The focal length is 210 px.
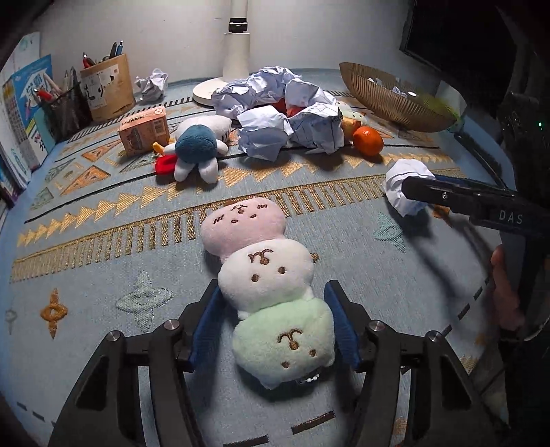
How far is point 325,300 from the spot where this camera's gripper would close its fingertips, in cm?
3.5

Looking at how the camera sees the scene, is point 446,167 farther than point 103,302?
Yes

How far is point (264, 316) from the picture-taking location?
93 millimetres

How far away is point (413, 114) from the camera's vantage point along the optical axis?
24.6 centimetres

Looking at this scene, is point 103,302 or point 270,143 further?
point 270,143

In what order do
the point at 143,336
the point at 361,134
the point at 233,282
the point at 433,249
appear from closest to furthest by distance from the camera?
the point at 143,336 → the point at 233,282 → the point at 433,249 → the point at 361,134

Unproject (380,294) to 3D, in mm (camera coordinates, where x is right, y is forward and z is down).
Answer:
(77, 133, 47)

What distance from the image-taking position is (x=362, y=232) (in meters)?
0.163

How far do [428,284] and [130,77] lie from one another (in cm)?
52.7

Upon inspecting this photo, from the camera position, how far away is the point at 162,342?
65 mm

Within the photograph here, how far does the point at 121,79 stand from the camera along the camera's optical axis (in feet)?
0.738

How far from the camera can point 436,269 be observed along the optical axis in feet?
0.484

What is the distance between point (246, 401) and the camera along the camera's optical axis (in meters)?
0.089

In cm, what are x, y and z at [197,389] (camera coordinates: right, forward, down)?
(-4.3, 9.0, 9.2)

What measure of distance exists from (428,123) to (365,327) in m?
0.357

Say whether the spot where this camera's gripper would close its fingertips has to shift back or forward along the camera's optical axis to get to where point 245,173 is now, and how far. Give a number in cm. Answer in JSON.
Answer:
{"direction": "forward", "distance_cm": 6.0}

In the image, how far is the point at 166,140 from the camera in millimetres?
207

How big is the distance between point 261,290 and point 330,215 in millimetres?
98

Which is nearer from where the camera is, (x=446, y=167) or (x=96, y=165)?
(x=96, y=165)

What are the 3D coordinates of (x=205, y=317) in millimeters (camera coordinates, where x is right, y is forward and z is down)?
(-30, 85, 39)

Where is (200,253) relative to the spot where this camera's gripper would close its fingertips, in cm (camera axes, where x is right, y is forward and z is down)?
(-5.0, 1.0, -1.8)

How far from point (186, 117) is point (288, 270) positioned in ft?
0.895

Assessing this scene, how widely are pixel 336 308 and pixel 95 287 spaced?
166 mm

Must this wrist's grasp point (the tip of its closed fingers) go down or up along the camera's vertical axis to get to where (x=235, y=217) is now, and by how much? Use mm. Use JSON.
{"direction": "up", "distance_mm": 42}

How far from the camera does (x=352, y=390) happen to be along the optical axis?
3.72 inches

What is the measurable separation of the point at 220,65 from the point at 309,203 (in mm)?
386

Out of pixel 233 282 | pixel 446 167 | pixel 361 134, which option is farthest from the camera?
pixel 446 167
